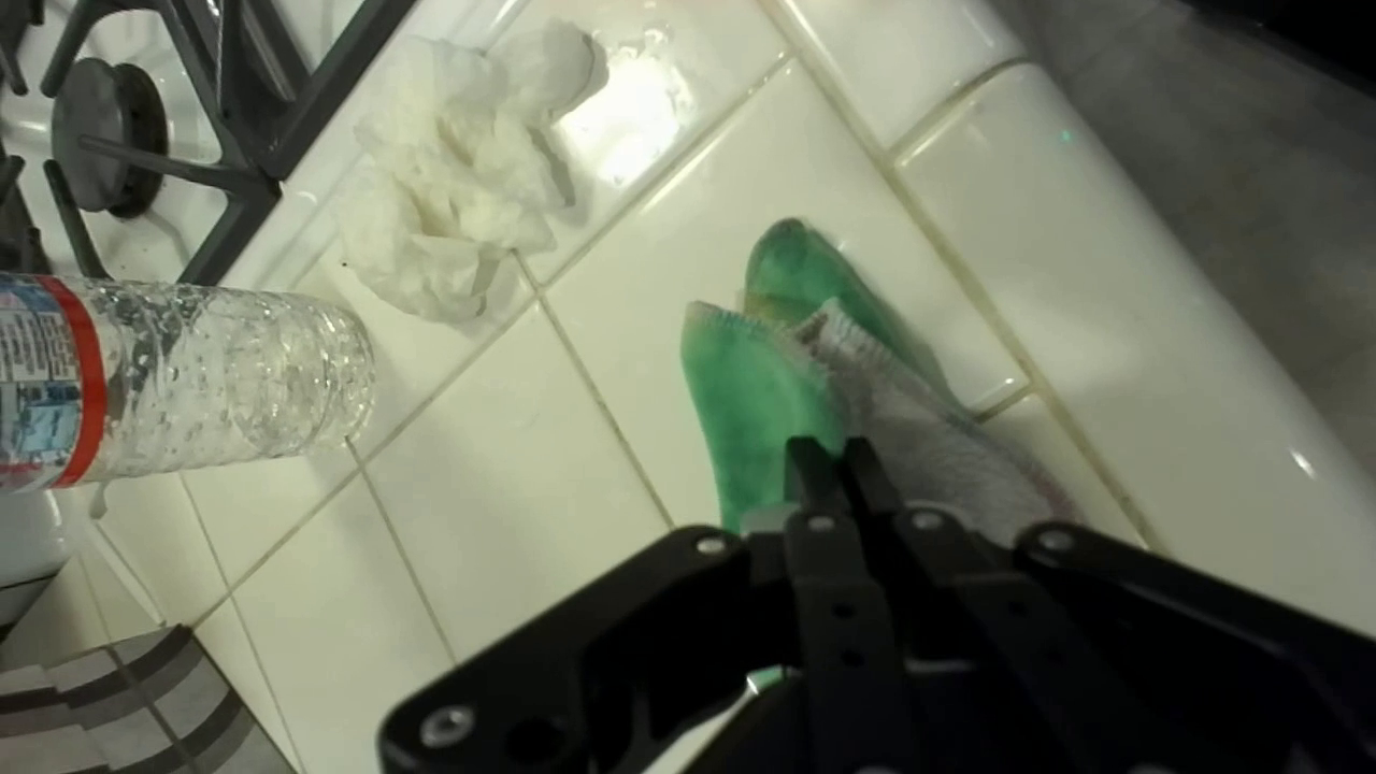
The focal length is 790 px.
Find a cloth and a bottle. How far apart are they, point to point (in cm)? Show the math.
Cloth: at (753, 398), depth: about 18.9 cm
Bottle: at (215, 375), depth: about 25.7 cm
Gap across the image: about 17.0 cm
Depth gap = 25.7 - 18.9 = 6.8 cm
Distance = sqrt(gap across the image^2 + depth gap^2) = sqrt(17.0^2 + 6.8^2) = 18.3 cm
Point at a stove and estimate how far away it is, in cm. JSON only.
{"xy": [91, 134], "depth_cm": 42.7}
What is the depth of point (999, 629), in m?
0.094
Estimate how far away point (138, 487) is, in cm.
40.6
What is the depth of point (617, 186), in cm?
25.4
